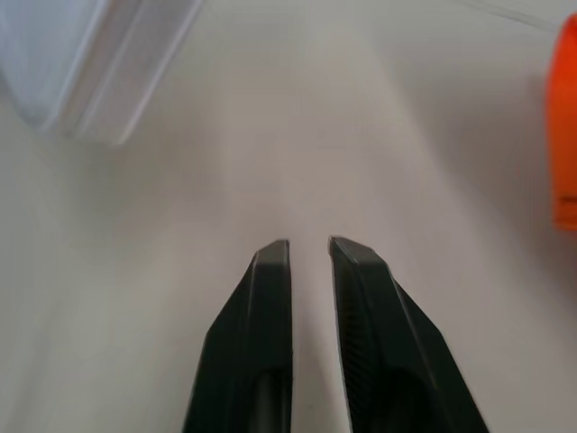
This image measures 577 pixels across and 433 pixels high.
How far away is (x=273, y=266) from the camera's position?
0.242 feet

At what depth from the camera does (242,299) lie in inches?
2.70

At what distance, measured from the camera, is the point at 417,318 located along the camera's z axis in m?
0.07

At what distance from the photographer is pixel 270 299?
0.217 ft

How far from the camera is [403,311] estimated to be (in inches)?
2.55

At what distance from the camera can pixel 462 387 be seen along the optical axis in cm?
5.9
